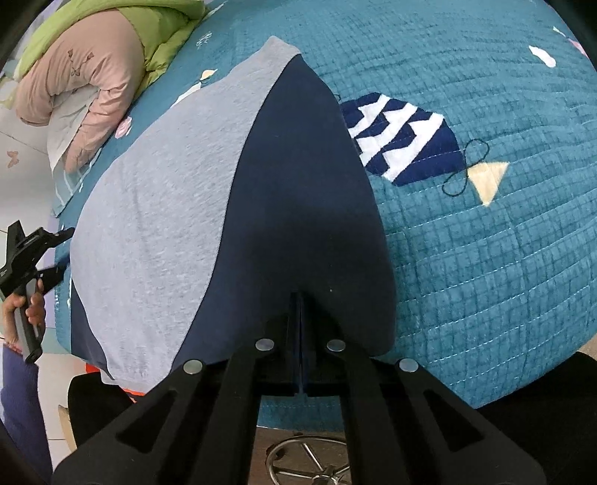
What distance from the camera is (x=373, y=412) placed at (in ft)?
0.152

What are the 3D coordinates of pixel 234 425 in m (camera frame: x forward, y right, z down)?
(0.044, -0.014, 0.046)

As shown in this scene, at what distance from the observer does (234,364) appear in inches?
2.69

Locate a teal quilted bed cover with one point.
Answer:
(485, 261)

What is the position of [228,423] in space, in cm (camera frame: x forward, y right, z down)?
(4.4, -1.6, 4.6)

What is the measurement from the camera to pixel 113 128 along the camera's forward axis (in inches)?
16.11

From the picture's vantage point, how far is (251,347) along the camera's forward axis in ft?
0.256

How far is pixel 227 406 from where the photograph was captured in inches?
1.97

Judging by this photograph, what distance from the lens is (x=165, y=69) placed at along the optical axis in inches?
14.71

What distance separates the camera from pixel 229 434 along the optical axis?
4.1 cm

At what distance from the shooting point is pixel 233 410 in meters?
0.049
